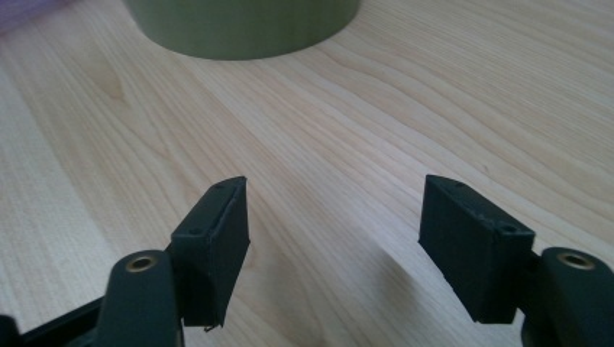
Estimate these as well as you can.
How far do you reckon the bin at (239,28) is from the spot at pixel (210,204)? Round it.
12 cm

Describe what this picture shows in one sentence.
Two black gripper fingers are held open over a light wood-grain surface, with the bottom of a rounded green object visible at the top edge and a bit of purple in the upper left corner.

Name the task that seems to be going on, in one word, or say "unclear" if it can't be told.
Unclear

